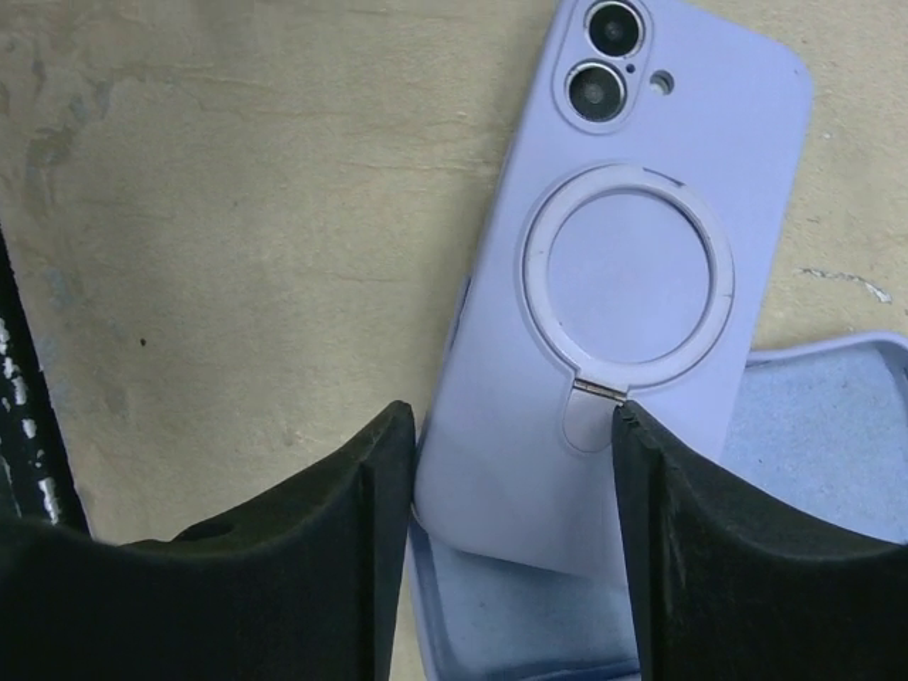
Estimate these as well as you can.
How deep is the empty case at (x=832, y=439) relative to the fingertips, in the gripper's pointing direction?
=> 8mm
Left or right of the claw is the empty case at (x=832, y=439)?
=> right
